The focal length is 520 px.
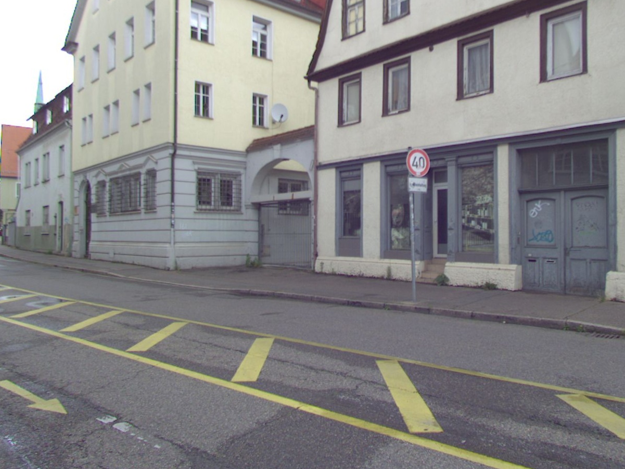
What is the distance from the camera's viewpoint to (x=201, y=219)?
2007 cm

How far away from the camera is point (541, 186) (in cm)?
1182

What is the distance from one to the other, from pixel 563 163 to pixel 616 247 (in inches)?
168

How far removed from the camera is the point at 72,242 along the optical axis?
94.3ft

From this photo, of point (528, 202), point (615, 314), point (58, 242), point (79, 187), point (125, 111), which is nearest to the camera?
point (615, 314)

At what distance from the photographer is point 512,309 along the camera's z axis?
31.5ft

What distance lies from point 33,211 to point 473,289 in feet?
107

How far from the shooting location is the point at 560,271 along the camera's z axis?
11.5m

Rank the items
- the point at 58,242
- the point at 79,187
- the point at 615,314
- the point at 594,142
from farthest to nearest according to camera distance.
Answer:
the point at 58,242
the point at 79,187
the point at 594,142
the point at 615,314

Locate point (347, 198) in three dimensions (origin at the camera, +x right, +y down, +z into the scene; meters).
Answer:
(1.15, -1.13, 16.82)

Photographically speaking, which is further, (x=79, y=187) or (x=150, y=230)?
(x=79, y=187)

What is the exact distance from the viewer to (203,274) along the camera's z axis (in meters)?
18.2

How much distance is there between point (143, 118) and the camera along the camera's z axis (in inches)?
822

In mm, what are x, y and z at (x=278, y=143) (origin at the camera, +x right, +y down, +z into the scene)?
(-1270, -3289, 19400)

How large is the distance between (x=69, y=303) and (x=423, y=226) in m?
8.95

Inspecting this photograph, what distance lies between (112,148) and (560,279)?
63.4ft

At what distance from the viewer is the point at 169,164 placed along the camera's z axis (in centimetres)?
1929

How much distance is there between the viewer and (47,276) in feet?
62.3

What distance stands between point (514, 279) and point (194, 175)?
41.1 ft

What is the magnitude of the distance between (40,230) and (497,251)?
101 feet

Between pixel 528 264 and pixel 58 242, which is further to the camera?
pixel 58 242

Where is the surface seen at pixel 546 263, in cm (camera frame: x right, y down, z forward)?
(545, 65, 1182)

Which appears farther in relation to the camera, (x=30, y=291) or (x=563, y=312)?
(x=30, y=291)
